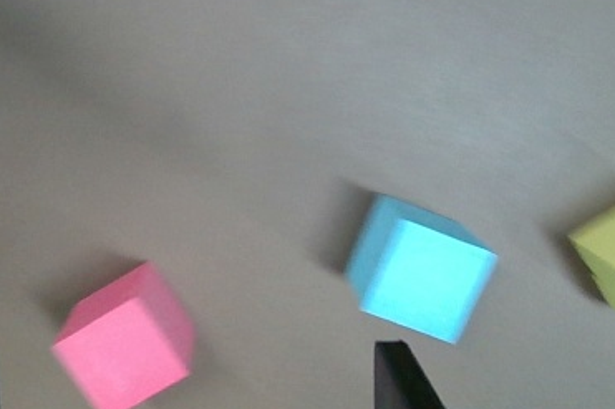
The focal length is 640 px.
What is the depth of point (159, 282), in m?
0.430
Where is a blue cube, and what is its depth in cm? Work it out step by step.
Position in the image: (418, 270)
Endpoints: (357, 245), (480, 294)
Size in the image = sqrt((480 - 357)^2 + (294 - 245)^2) = 132 px
Real size: about 8.0 cm
Depth = focal length * real size / size in the image = 640 * 8.0 / 132 = 38.8 cm
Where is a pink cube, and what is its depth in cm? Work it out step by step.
Position in the image: (123, 341)
Endpoints: (72, 375), (182, 309)
Size in the image = sqrt((182 - 72)^2 + (375 - 309)^2) = 128 px
Real size: about 8.3 cm
Depth = focal length * real size / size in the image = 640 * 8.3 / 128 = 41.5 cm
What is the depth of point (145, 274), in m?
0.421
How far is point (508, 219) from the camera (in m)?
0.429
